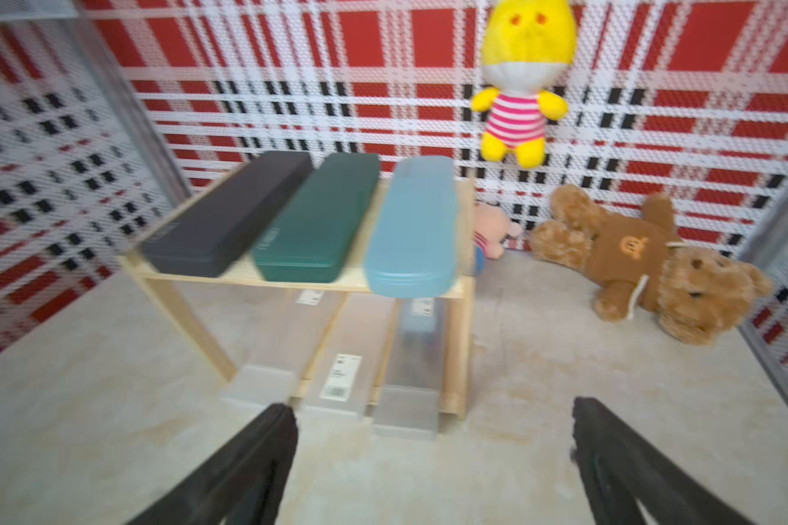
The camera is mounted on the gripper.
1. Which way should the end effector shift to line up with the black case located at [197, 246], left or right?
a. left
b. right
a
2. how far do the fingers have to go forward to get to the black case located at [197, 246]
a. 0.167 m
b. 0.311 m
a
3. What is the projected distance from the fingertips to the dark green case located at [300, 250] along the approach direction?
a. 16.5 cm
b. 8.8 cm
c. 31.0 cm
a
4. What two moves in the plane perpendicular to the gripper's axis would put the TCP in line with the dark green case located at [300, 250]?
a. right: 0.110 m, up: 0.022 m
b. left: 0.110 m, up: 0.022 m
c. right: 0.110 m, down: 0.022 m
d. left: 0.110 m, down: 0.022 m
d
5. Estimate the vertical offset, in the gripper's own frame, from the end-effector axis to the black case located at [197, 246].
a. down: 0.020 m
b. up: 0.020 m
a
